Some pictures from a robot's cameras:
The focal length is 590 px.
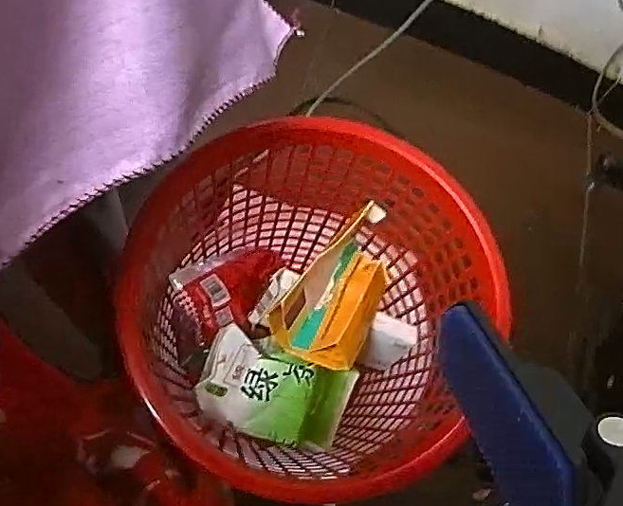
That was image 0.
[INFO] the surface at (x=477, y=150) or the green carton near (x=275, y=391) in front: green carton near (x=275, y=391)
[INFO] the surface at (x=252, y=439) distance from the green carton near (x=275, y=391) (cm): 3.5
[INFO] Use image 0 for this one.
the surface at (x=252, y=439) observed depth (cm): 32.9
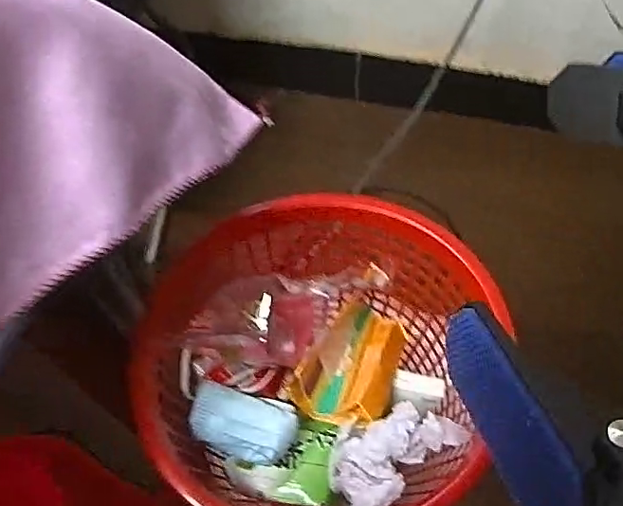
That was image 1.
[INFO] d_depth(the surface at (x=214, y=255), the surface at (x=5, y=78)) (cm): 17.8
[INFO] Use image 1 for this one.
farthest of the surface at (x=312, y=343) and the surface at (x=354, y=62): surface at (x=354, y=62)
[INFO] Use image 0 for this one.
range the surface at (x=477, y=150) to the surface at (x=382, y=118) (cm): 18.8
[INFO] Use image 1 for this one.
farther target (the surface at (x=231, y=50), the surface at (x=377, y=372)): surface at (x=231, y=50)
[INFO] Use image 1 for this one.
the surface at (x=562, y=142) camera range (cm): 110.0
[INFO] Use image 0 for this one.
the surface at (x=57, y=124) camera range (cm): 15.3
